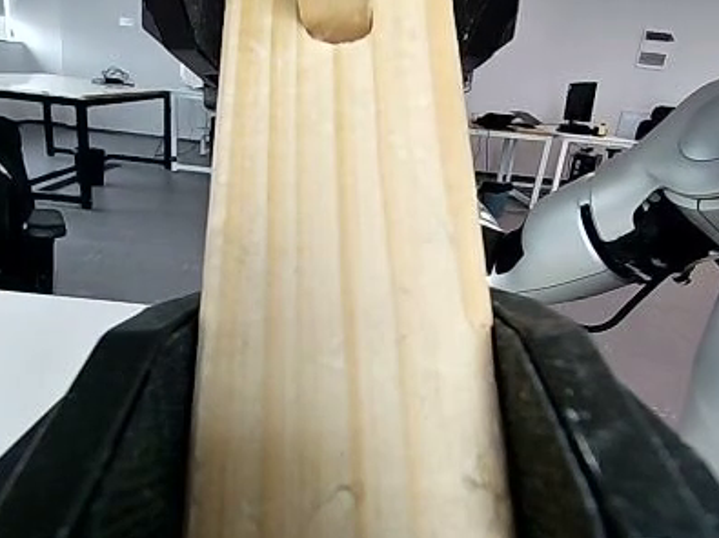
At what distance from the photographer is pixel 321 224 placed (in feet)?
0.274

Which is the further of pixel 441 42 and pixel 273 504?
pixel 441 42

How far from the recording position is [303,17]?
0.301ft

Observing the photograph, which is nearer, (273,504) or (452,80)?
(273,504)

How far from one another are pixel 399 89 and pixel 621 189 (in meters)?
0.307

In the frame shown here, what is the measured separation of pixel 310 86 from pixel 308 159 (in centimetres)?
1.4

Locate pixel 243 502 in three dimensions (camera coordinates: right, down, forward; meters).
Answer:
(-0.015, 0.029, 0.069)

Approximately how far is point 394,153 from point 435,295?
0.97 inches

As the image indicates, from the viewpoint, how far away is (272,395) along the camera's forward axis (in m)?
0.073

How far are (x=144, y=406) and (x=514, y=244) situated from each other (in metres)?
0.368

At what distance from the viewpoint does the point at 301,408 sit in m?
0.073

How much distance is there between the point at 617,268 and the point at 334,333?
33.5 centimetres

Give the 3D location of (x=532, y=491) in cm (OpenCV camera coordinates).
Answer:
(2.0, 2.6, 6.5)

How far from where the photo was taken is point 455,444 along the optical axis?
72 millimetres

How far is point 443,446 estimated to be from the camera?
7.2cm

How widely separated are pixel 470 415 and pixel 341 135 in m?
0.047

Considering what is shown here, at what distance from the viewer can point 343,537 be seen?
6.7 centimetres

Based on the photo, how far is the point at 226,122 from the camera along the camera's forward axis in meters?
0.089

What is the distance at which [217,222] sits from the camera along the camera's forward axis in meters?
0.083

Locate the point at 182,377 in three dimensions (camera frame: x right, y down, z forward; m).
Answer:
(-0.024, 0.015, 0.073)

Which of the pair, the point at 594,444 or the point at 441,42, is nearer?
the point at 594,444
